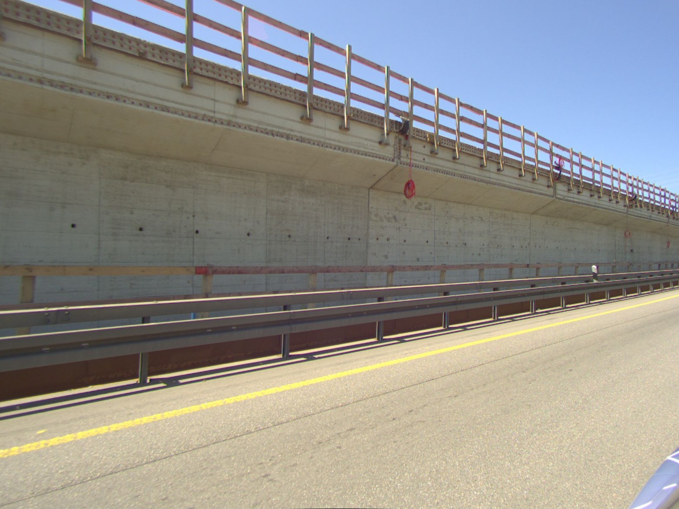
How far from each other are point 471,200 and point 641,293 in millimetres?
8609

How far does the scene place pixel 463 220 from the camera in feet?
49.7

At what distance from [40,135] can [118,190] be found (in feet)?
4.72

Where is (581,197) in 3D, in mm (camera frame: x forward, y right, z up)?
(19525, 11280, 2550)

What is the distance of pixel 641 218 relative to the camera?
26351 mm

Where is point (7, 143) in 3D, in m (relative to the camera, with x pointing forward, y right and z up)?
(6.91, -5.43, 1.74)

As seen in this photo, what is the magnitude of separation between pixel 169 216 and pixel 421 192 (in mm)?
7925

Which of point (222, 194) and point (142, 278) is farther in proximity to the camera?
point (222, 194)

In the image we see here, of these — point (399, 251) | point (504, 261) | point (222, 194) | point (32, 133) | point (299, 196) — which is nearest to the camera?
point (32, 133)

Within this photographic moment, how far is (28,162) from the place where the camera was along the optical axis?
7.08 metres

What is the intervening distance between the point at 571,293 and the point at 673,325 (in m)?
3.26

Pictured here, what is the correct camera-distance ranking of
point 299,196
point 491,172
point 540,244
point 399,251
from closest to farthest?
point 299,196
point 399,251
point 491,172
point 540,244

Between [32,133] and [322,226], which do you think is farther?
[322,226]

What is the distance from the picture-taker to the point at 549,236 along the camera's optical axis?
64.4ft

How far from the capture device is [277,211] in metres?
10.2

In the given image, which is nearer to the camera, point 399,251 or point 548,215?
point 399,251

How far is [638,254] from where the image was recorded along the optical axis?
28534 mm

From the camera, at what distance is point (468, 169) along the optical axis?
537 inches

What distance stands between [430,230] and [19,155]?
1090 centimetres

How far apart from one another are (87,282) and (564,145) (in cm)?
1863

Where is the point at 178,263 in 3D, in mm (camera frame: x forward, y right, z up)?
(8694, -3314, -171)

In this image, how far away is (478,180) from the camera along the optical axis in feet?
45.7

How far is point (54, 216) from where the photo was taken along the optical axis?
7333mm
